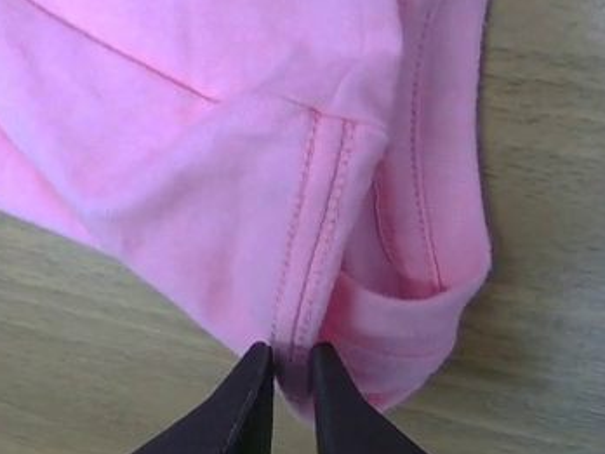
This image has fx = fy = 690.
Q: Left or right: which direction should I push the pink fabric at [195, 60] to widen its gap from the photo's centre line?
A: left
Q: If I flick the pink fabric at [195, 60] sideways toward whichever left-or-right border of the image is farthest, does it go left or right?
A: right
